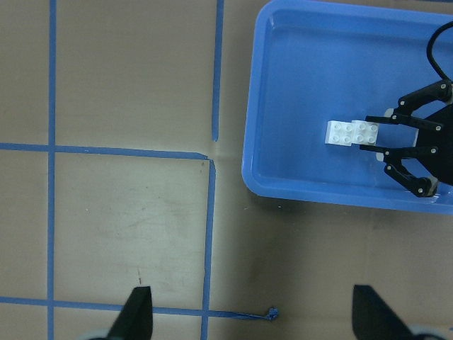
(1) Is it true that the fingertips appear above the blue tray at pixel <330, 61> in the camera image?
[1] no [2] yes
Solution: 1
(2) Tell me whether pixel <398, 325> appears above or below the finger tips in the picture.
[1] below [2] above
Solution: 1
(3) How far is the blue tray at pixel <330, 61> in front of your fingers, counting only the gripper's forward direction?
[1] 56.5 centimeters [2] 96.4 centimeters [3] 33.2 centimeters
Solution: 3
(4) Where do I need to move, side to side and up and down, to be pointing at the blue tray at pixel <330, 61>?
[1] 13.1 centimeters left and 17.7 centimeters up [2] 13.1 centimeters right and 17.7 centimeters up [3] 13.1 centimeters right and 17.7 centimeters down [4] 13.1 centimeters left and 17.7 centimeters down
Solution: 2
